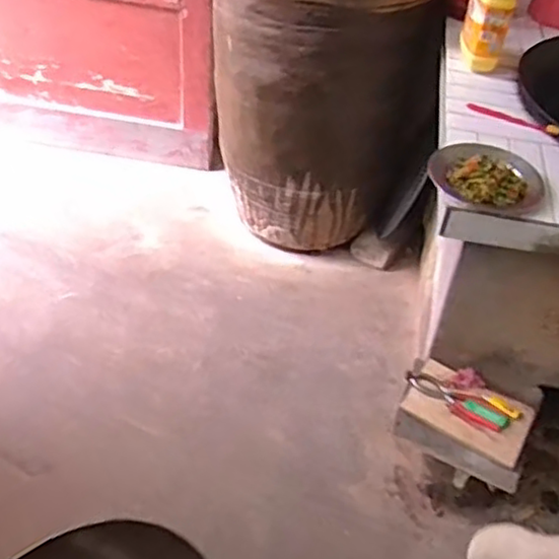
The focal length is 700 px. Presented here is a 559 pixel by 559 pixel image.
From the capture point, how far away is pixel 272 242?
1.88 meters

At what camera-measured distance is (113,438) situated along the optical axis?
1502mm

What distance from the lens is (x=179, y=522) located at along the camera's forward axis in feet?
4.43

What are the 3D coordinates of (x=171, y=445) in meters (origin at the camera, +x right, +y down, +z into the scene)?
(-0.217, 0.337, 1.492)

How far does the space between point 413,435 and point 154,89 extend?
1.19 m

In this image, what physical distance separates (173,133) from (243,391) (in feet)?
2.77

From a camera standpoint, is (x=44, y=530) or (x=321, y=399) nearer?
(x=44, y=530)

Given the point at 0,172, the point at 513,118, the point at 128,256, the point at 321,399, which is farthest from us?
the point at 0,172

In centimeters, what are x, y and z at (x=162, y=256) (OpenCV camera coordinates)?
(-30.1, -6.4, 184.4)

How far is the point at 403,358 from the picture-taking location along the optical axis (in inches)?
66.08

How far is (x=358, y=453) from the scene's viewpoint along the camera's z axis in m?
1.53

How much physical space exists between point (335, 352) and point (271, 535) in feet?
1.62

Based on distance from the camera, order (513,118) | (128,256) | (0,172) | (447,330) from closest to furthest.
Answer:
(513,118), (447,330), (128,256), (0,172)

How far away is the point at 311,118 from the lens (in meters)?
1.57

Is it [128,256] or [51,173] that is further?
[51,173]

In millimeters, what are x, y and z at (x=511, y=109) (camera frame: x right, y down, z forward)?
(434, -318, 1261)

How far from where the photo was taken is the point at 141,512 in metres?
1.38

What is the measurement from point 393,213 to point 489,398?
2.194 ft

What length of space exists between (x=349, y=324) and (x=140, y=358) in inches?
20.49

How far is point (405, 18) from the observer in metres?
1.46

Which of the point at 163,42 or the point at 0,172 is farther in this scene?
the point at 0,172

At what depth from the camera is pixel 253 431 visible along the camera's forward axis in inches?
59.98

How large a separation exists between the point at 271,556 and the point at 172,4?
1313mm
